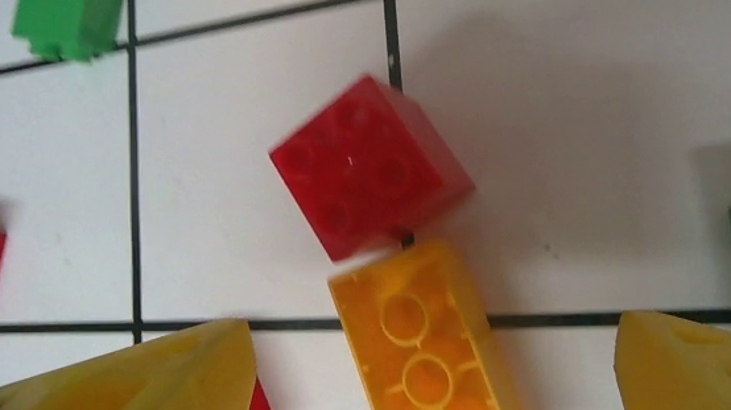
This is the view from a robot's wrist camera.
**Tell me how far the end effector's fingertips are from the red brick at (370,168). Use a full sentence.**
The red brick at (370,168) sits 42 millimeters from the gripper's fingertips.

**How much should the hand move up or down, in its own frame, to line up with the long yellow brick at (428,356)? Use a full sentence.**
The up/down move of the end effector in its own frame that lines it up with the long yellow brick at (428,356) is 28 millimeters down.

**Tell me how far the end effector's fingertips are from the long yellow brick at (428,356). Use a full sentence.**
The long yellow brick at (428,356) sits 35 millimeters from the gripper's fingertips.

